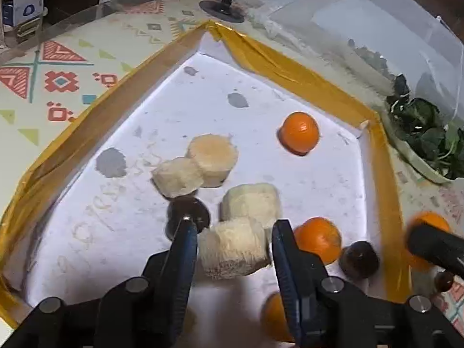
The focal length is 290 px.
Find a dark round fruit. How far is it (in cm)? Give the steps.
Location: (186, 206)
Endpoints: (167, 220), (208, 210)
Span in pixels = √((208 − 167)² + (220 − 210)²) = 42 px
Real span ≈ 2.4 cm
Distance = focal length × real span ÷ span in pixels = 290 × 2.4 ÷ 42 = 16.6 cm
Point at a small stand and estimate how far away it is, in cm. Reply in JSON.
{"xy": [223, 9], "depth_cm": 46.7}
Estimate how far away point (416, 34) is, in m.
0.509
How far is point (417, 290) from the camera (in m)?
0.218
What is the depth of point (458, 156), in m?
0.361
